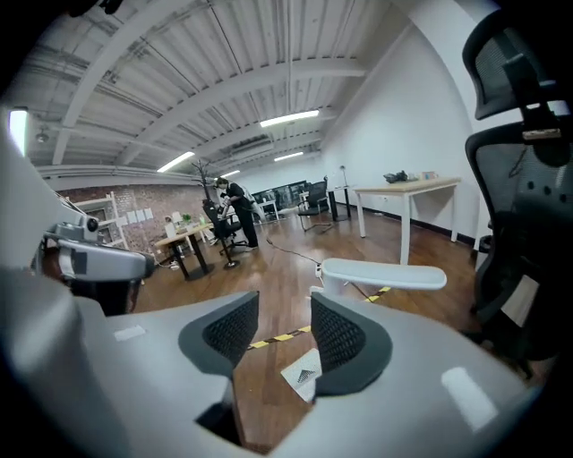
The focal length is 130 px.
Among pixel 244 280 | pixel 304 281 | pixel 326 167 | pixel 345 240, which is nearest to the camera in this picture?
pixel 304 281

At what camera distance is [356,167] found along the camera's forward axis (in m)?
3.038

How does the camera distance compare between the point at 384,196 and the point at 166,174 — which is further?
the point at 166,174

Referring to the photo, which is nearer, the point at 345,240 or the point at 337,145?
the point at 345,240

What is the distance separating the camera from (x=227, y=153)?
4400 millimetres

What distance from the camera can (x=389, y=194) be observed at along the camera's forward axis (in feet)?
3.520

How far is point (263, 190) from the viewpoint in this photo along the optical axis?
5.484 m

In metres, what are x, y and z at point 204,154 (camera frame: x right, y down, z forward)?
(-2.322, -2.120, 3.357)

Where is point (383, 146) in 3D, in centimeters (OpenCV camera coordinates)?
(176.8, -143.1, 187.6)

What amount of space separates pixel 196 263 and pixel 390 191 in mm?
3465

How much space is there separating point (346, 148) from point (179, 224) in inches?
169.41

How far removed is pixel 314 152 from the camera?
5012mm

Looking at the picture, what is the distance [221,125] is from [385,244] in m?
4.125

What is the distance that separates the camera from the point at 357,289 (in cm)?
100.6

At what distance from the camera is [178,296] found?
57.98 inches

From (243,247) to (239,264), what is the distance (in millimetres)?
825

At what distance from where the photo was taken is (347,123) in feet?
8.737
